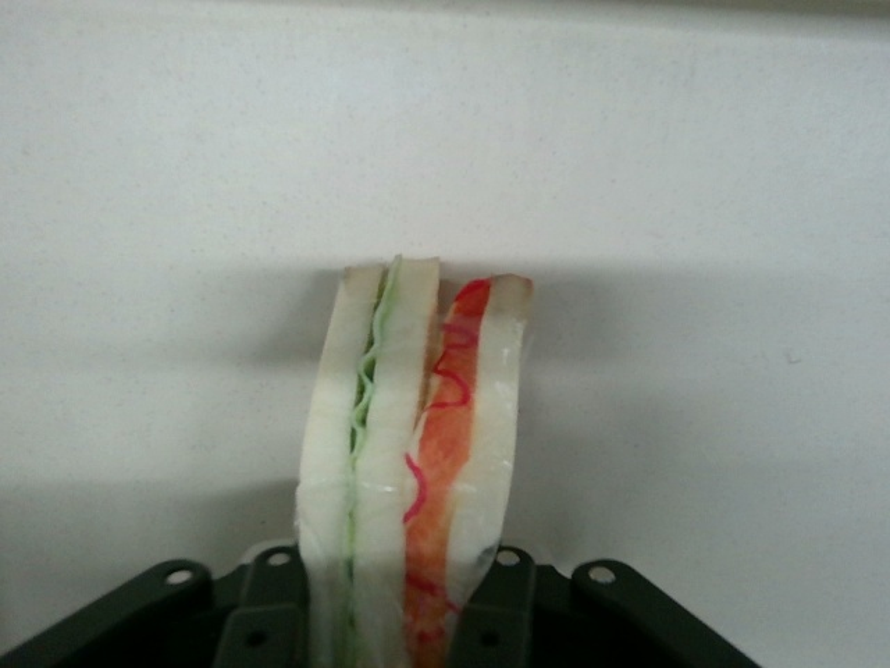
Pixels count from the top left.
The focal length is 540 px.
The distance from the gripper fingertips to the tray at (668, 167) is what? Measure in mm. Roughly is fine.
The tray at (668, 167) is located 128 mm from the end effector's fingertips.
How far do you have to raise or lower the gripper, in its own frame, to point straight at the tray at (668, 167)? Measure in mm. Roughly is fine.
The gripper's vertical error to the tray at (668, 167), expressed in its own frame, is 103 mm up.
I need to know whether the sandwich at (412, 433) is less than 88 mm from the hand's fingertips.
yes
